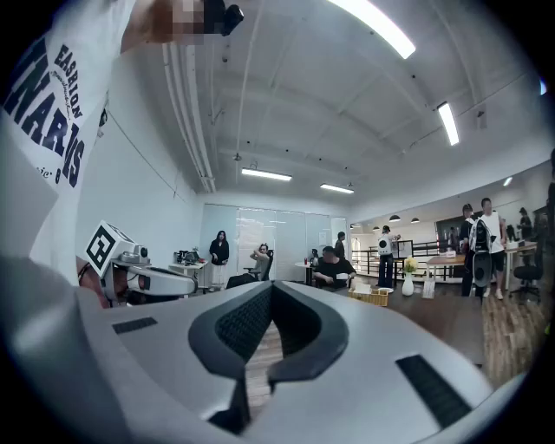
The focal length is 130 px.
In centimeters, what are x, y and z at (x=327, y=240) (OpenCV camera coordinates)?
(184.3, 78.4, 447.7)

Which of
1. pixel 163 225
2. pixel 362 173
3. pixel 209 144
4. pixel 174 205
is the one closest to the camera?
pixel 163 225

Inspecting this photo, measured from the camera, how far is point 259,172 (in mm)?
2812

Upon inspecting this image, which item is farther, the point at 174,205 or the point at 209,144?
the point at 209,144

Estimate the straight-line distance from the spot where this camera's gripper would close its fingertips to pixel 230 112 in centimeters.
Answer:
310.0

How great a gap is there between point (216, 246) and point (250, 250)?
94.8 cm

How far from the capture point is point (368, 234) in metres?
5.53

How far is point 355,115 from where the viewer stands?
2.04 metres

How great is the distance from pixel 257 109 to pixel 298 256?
13.179ft

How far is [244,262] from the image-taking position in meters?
3.52

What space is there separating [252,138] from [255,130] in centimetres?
25.0

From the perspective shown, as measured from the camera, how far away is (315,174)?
13.757 ft

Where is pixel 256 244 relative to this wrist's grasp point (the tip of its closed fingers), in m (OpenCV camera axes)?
(-0.569, 0.684, 3.630)

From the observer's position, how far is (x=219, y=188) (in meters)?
3.66

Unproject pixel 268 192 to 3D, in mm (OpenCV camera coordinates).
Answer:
(-246, -836, 4150)

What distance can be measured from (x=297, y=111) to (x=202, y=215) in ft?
11.29

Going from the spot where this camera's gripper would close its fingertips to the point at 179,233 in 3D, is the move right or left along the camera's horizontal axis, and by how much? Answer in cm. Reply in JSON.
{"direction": "left", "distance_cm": 204.7}

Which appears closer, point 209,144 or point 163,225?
point 163,225

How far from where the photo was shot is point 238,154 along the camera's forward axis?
2.29 m

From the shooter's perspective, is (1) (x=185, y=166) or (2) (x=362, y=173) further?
(2) (x=362, y=173)

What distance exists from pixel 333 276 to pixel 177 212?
3.10 m

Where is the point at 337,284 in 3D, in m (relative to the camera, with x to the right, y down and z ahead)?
(0.936, 0.989, 1.754)

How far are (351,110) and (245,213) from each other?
3652mm

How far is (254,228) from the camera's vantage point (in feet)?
12.51

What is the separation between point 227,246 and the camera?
3.34 meters

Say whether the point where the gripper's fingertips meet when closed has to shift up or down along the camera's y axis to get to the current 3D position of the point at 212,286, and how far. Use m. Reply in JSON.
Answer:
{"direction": "down", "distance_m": 1.741}

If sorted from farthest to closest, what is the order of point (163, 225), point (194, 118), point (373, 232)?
point (373, 232)
point (163, 225)
point (194, 118)
